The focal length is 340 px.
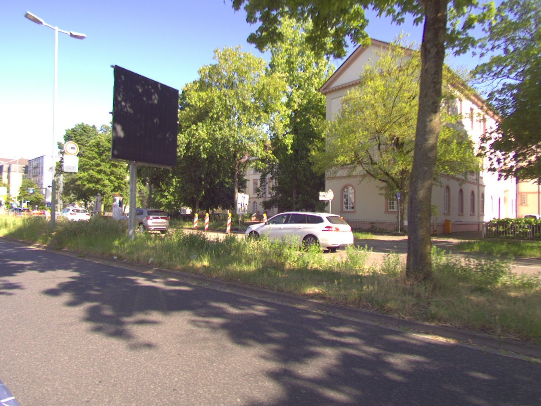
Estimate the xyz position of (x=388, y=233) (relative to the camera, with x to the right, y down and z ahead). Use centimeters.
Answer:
(813, 207, 2400)

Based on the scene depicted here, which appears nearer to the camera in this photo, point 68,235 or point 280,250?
point 280,250

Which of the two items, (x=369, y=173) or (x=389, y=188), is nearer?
(x=389, y=188)

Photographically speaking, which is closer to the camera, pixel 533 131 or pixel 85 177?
pixel 533 131

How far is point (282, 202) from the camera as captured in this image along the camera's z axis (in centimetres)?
3786

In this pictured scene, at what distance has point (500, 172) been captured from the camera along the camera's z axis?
139 feet

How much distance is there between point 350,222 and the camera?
12.2m

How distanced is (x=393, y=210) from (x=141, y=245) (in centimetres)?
2206

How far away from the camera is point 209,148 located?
27731mm

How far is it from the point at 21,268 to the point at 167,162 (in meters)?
5.19

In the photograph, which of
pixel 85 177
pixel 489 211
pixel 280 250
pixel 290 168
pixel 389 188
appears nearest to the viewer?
pixel 280 250

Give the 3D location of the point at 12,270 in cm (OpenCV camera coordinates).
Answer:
(-604, 154, 749)

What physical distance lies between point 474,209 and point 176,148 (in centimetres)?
3220

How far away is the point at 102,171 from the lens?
4654 centimetres

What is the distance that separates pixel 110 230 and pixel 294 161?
75.4 ft

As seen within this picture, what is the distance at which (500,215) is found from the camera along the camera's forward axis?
41657mm

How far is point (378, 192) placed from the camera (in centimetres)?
2778

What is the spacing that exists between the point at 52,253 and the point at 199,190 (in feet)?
76.1

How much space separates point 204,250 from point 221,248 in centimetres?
82

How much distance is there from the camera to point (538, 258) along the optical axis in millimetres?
12906

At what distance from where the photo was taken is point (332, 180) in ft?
101

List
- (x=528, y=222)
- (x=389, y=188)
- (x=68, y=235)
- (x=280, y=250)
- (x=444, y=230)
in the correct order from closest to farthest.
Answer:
(x=280, y=250), (x=68, y=235), (x=528, y=222), (x=389, y=188), (x=444, y=230)

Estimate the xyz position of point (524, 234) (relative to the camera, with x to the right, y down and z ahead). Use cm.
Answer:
(1350, 164, 1897)
